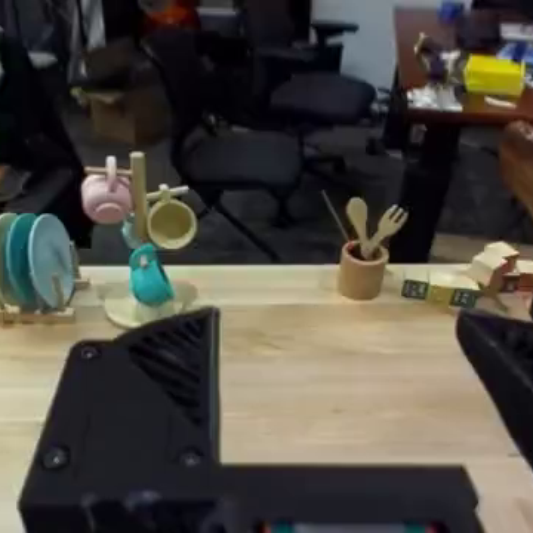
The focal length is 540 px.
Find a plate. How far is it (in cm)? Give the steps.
Location: (51, 250)
Endpoints: (45, 215), (56, 306)
Apparent size = sqrt((56 - 45)**2 + (306 - 215)**2) = 92 px
Actual size ~ 11.4 cm
Depth = focal length * actual size / apparent size = 540 * 11.4 / 92 = 66.9 cm
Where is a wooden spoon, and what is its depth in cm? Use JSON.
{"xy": [524, 157], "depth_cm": 56.9}
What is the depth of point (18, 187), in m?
1.30
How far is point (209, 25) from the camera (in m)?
3.95
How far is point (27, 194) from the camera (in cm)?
129.8
